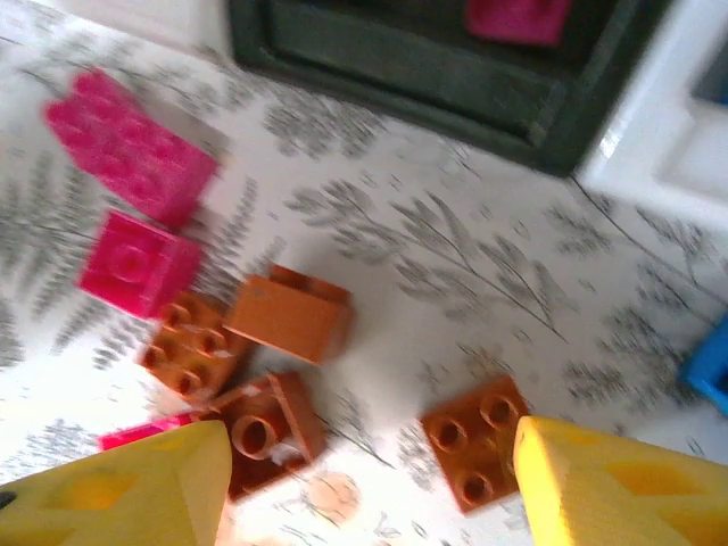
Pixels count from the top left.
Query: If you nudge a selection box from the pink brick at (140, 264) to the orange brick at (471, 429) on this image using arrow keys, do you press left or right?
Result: right
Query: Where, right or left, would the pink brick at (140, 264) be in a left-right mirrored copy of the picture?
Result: right
